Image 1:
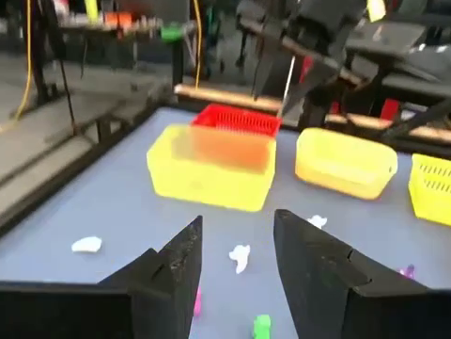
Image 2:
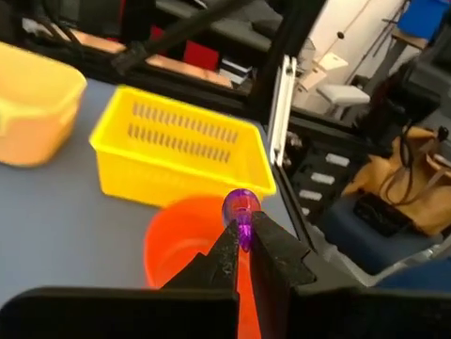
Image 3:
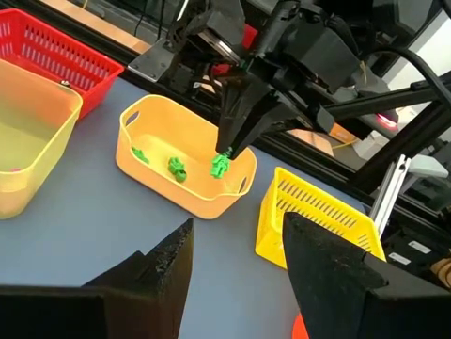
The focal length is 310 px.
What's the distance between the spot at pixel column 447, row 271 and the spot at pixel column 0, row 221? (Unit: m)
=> 1.27 m
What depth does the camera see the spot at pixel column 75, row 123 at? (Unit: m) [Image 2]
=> 0.31 m
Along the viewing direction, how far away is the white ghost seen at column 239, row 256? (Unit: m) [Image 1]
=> 0.37 m
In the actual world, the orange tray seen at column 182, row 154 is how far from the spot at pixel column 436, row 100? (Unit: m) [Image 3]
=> 0.37 m
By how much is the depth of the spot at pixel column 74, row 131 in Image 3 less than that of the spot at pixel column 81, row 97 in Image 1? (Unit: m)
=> 2.57 m
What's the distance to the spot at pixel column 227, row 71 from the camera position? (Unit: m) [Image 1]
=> 3.56 m
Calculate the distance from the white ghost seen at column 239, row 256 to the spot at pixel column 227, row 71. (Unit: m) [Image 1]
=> 3.42 m
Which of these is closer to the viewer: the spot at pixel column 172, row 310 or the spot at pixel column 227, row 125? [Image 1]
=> The spot at pixel column 172, row 310
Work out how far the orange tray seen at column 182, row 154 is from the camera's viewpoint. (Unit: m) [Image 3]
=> 0.40 m
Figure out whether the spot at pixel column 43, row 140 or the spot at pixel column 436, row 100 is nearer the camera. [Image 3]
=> The spot at pixel column 43, row 140
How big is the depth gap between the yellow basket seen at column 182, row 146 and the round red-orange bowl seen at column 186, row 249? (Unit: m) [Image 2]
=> 0.10 m
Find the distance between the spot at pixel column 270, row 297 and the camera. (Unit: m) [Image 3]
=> 0.31 m
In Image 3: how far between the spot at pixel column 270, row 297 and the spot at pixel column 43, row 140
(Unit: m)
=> 0.29 m
